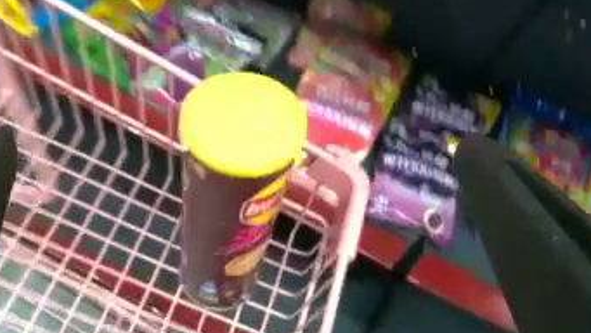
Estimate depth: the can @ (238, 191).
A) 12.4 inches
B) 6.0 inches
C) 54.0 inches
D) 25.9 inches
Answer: A
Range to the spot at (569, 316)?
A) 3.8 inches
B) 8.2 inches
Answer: A
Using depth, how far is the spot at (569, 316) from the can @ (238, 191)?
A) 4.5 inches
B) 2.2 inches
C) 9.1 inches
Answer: C
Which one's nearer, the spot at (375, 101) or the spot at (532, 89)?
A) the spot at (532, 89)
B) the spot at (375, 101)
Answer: B
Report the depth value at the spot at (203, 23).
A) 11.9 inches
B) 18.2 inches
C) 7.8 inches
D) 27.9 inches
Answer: D
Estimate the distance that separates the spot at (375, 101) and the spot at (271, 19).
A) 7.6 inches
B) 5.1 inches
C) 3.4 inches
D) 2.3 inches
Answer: A
